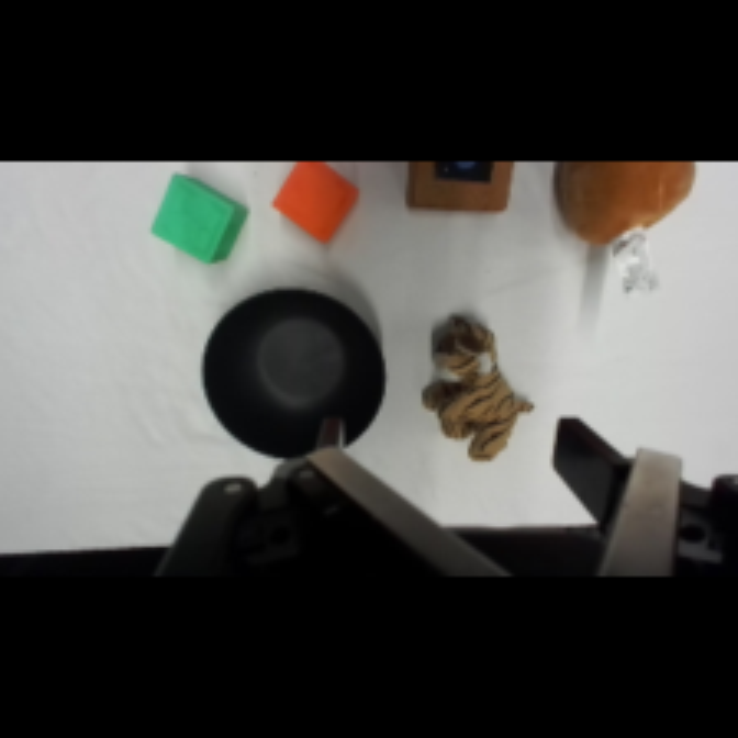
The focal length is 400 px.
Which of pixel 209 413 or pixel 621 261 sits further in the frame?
pixel 209 413

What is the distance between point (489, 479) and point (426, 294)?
0.813 ft

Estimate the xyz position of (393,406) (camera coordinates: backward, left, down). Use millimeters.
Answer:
(-464, -27, 38)

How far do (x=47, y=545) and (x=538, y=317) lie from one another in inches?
26.07

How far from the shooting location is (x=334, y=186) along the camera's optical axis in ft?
1.119

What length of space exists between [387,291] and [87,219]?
0.990 ft

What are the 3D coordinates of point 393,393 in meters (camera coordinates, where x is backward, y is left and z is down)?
(-0.458, -0.027, 0.023)

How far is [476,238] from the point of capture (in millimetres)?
405

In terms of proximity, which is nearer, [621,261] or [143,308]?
[621,261]

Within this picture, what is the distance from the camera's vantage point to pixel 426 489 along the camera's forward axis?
0.503 meters

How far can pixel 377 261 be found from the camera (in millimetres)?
410

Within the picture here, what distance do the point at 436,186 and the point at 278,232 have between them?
6.26 inches

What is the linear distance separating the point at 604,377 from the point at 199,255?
17.68 inches

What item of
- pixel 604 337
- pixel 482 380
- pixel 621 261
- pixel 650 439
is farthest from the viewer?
pixel 650 439

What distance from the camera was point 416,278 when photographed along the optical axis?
41.6cm

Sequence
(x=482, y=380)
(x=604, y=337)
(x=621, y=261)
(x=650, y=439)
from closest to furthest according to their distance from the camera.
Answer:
(x=621, y=261), (x=482, y=380), (x=604, y=337), (x=650, y=439)

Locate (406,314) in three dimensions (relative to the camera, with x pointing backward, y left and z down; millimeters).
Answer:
(-429, -39, -64)

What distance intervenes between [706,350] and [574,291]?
6.99 inches

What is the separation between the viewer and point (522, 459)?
19.41 inches

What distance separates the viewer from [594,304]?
43.1 centimetres

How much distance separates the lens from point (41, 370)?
1.427 ft

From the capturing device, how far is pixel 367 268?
16.20 inches

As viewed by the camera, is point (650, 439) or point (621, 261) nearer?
point (621, 261)
